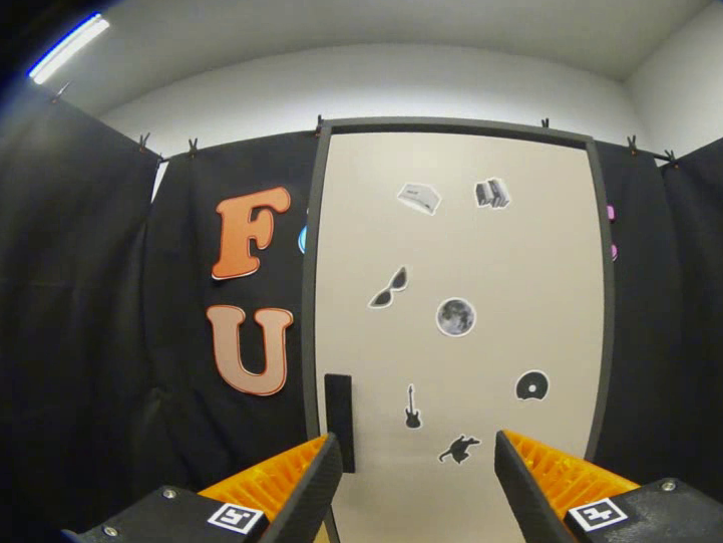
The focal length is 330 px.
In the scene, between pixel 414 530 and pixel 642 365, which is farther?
pixel 642 365

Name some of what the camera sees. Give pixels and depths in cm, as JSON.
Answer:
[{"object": "dark vertical handle", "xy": [340, 422], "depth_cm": 32.4}, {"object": "tall shoe cabinet", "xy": [458, 257], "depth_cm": 34.0}]

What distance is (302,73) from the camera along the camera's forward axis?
1338mm

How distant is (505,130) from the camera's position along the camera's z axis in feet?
1.165

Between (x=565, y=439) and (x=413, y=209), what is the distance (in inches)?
14.20

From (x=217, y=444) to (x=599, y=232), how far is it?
1.131m

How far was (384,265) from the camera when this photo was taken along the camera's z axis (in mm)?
350

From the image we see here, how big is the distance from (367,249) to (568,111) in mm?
1494

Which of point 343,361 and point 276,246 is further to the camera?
point 276,246

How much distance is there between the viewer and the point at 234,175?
3.427ft

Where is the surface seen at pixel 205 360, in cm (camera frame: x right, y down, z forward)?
(-48.3, 28.8, 88.1)

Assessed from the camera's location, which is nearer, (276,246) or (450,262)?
(450,262)

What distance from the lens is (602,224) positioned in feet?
1.054

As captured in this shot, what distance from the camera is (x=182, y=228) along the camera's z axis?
1.013m

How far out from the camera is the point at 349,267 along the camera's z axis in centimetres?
35.5

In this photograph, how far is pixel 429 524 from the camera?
11.93 inches

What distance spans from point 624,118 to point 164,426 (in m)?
2.478

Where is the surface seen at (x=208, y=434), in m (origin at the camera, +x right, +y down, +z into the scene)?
(-0.513, 0.554, 0.835)
